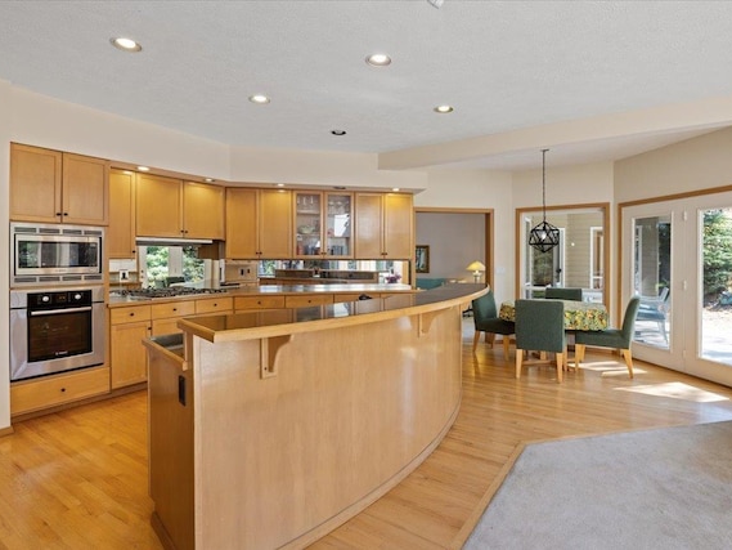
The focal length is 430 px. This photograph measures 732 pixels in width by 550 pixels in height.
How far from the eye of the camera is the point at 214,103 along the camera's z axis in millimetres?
3753

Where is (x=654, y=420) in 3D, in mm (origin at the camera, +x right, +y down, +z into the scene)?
(2344, 1182, 3448)

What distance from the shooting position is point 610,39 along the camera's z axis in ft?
8.33

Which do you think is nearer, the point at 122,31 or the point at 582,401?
the point at 122,31

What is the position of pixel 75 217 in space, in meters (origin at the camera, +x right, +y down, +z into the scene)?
(-2.46, -0.49, 3.76)

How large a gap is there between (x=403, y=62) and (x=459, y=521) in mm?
2759

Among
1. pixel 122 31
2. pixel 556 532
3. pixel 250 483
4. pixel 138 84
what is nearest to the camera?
pixel 250 483

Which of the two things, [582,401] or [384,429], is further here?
[582,401]

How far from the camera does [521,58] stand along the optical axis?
9.22 ft

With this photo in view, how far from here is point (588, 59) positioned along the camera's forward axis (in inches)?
110

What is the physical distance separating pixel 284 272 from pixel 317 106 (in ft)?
8.33

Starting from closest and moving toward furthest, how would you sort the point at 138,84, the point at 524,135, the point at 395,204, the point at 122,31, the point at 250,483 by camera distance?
the point at 250,483 < the point at 122,31 < the point at 138,84 < the point at 524,135 < the point at 395,204

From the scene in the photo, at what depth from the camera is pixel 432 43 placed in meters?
2.63

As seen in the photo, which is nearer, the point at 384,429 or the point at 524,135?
the point at 384,429

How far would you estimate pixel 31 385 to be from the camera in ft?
11.4

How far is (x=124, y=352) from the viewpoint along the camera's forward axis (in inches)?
160

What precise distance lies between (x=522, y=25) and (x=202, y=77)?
2.22m

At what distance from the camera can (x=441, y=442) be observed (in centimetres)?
300

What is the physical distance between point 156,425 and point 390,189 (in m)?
4.38

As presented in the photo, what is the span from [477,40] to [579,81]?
106cm

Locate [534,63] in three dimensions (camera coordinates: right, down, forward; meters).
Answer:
(1.14, -1.42, 2.88)

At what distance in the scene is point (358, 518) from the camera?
6.99ft

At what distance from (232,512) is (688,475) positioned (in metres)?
2.63
